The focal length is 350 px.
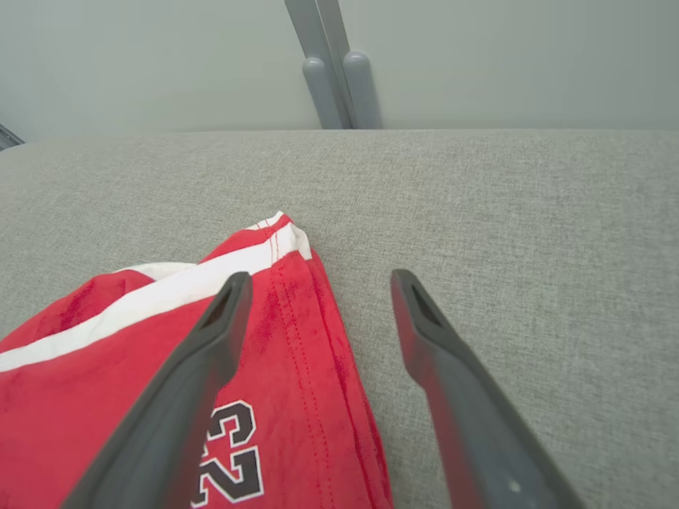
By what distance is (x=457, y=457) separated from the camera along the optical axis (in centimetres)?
6.6

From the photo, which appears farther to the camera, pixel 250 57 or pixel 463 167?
pixel 250 57

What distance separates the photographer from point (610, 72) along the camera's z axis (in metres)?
0.46

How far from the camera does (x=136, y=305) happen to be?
0.17 meters

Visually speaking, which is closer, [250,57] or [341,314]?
[341,314]

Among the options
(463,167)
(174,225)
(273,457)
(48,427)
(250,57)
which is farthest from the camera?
(250,57)

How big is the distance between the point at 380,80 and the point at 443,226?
43.2 centimetres

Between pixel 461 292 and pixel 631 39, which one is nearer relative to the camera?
pixel 461 292

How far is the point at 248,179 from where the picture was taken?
0.845 ft

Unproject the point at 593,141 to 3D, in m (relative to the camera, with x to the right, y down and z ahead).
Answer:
(0.149, -0.066, 0.213)

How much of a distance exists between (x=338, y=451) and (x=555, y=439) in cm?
8.3

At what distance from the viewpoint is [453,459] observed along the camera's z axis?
0.221ft

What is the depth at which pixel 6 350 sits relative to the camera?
7.35 inches

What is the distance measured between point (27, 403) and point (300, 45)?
547 millimetres

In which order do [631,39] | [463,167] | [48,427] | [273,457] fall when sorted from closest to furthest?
1. [273,457]
2. [48,427]
3. [463,167]
4. [631,39]

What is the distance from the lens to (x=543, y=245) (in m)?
0.18

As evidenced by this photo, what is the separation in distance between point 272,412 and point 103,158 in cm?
33.0

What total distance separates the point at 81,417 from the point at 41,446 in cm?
2.6

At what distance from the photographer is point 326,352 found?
0.15m

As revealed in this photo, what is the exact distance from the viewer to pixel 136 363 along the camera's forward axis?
165 mm

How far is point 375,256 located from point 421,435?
0.292ft

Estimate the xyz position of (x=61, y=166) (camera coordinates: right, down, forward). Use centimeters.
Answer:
(-30.7, -9.8, 35.1)

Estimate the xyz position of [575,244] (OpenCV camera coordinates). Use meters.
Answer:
(0.113, -0.005, 0.176)
